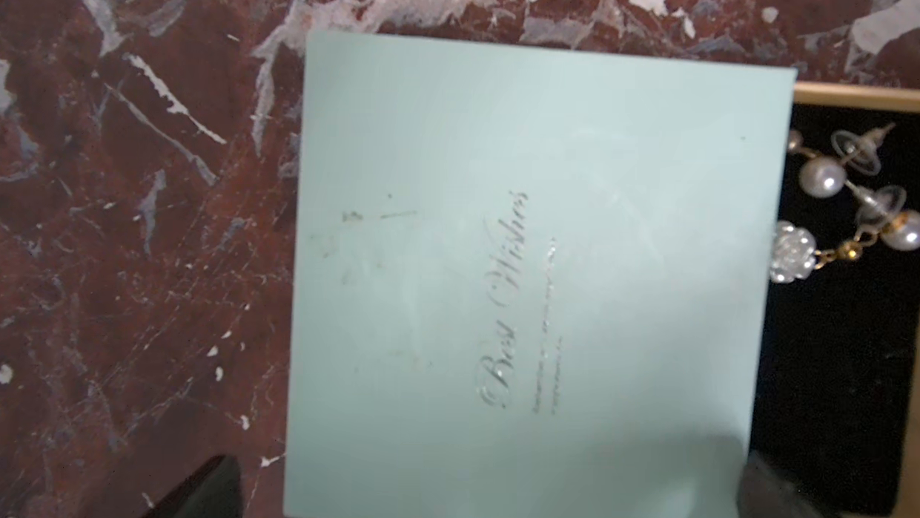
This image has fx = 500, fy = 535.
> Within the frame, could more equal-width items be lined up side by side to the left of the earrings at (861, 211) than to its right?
yes
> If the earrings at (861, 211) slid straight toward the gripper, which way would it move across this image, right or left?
left
